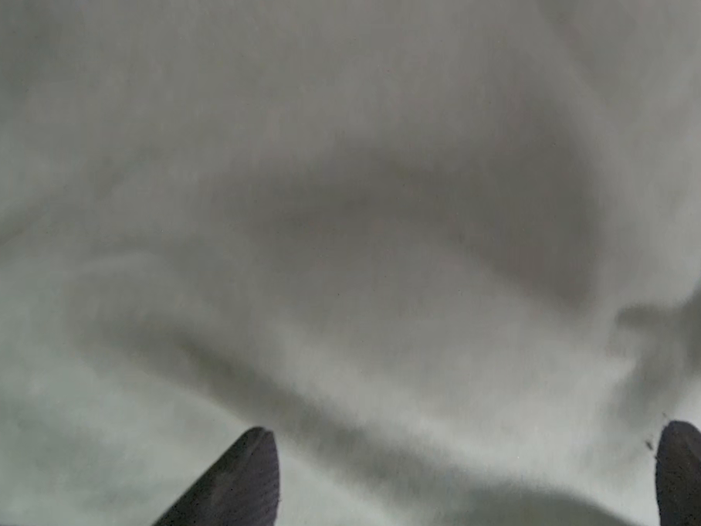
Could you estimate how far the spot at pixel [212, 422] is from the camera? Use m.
Roughly 0.134 m from the viewpoint.

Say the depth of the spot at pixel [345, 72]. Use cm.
I'd say 10.2 cm.

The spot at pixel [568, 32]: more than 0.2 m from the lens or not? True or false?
False.

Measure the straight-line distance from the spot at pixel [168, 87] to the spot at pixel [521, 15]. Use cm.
Roughly 7.0 cm.

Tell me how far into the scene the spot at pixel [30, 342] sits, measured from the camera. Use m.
Close to 0.128 m.

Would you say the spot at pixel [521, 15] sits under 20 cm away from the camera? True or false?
True.

